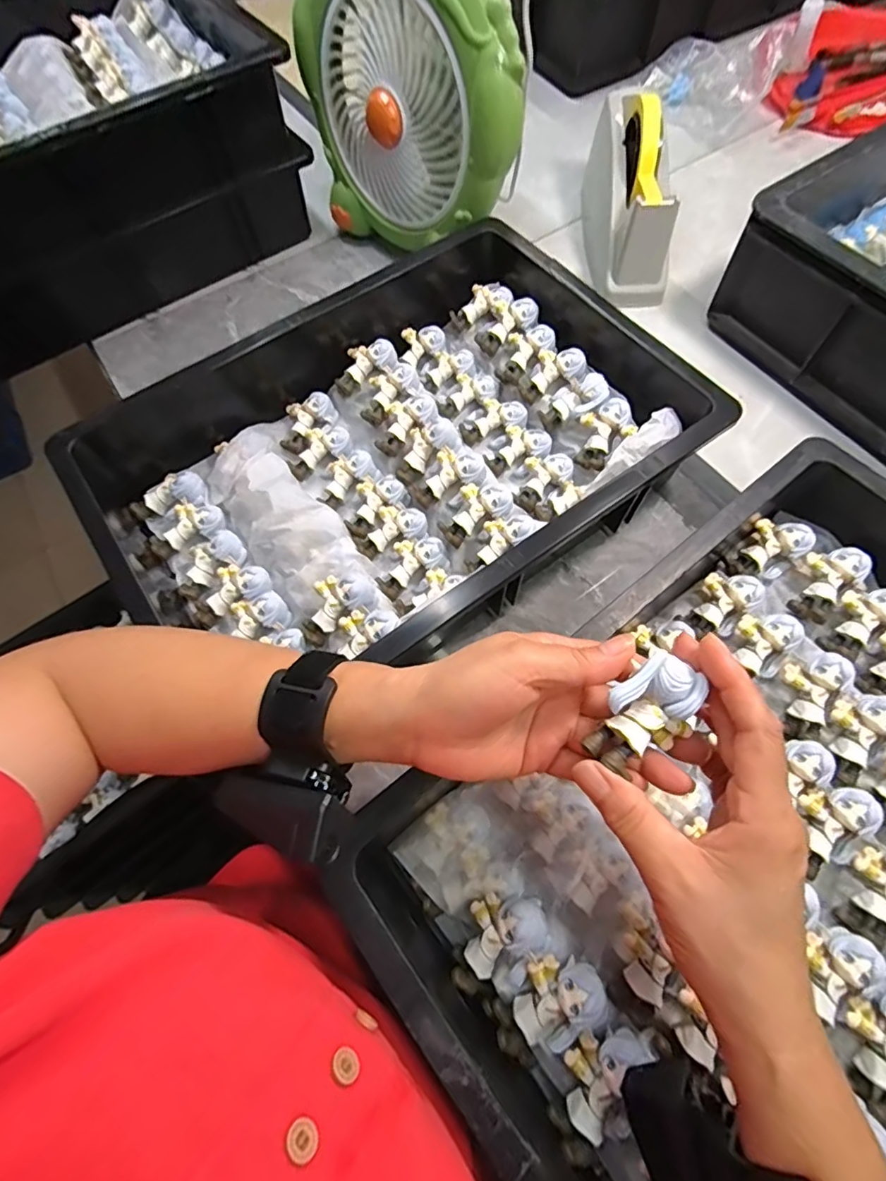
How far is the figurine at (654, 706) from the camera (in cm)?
24.3
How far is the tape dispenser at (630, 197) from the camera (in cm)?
56.4
